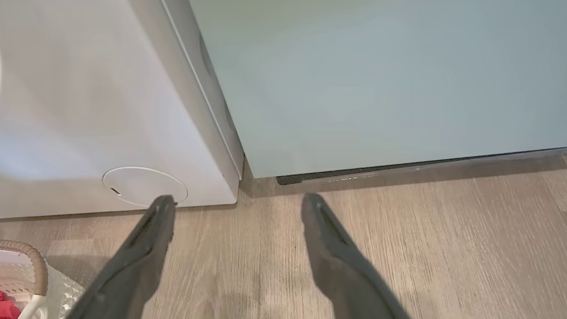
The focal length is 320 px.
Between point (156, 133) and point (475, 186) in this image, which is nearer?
point (156, 133)

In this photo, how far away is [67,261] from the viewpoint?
1.481ft

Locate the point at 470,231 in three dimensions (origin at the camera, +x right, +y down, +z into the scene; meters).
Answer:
(0.226, 0.088, 0.418)

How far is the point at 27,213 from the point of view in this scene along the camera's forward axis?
0.462 m

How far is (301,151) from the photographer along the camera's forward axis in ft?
1.133

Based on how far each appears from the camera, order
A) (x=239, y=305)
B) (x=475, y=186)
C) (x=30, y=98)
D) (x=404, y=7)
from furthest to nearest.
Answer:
(x=475, y=186), (x=239, y=305), (x=30, y=98), (x=404, y=7)

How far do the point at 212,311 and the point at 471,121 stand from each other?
356 mm

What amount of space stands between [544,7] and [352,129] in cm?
15.9

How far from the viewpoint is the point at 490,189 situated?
449mm

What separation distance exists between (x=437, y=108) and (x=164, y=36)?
24.4cm

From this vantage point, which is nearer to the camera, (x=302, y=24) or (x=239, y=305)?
(x=302, y=24)

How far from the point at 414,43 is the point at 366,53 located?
33 millimetres

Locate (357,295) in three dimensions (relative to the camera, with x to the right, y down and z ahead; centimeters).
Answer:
(1.6, 3.0, 7.3)

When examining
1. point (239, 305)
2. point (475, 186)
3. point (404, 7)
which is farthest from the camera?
point (475, 186)

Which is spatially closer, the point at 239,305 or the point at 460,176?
the point at 239,305

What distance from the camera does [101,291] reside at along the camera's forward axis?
0.062 m

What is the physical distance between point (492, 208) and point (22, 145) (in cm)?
57.2

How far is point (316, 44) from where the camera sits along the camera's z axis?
0.764 feet

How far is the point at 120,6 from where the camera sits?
0.613ft

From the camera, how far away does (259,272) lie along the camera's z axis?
16.13 inches

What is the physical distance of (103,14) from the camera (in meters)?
0.190

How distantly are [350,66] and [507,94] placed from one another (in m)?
0.146

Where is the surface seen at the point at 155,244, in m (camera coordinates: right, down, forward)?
(-0.033, 0.022, 0.078)
